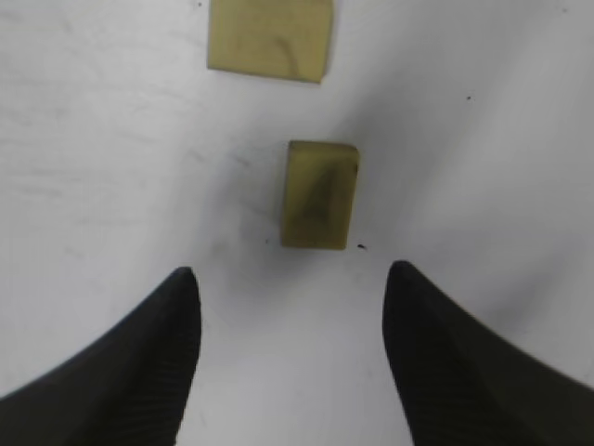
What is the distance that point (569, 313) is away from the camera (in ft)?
0.556

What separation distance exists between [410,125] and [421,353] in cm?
7.1

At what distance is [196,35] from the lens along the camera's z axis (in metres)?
0.125

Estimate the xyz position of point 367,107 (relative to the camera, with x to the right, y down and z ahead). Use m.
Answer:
(0.020, -0.029, 0.136)

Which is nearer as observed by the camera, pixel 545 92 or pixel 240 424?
pixel 545 92

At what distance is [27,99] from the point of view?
0.129m

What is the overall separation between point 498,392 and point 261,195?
0.305ft

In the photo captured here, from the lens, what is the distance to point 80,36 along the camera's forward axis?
0.406 ft

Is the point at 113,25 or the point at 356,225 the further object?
the point at 356,225

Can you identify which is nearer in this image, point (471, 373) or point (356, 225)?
point (471, 373)

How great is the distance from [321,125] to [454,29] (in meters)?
0.045

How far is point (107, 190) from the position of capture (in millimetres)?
141

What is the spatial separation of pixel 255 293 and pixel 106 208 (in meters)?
0.056

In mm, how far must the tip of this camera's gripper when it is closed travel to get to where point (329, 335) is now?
53

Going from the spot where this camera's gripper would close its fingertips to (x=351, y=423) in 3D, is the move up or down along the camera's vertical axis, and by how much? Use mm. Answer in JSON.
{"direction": "down", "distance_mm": 62}

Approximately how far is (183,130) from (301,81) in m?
0.039

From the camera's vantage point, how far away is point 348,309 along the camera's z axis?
6.45 inches

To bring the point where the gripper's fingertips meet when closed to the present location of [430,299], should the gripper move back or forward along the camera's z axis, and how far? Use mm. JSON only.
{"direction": "back", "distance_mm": 23}

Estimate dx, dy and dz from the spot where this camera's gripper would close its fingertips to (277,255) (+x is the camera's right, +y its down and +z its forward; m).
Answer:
(-0.006, -0.008, 0.033)

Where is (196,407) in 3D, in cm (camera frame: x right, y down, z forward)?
(-4.0, 7.8, 17.8)

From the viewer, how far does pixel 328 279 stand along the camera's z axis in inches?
6.24

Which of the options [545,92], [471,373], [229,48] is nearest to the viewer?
[471,373]

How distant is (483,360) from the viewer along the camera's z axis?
77mm

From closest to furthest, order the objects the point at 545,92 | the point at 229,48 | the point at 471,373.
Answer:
the point at 471,373, the point at 229,48, the point at 545,92

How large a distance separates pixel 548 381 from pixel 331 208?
77mm

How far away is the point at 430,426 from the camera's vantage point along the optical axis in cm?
9.1

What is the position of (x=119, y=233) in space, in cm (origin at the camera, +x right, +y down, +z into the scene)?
(-5.8, 0.9, 14.7)
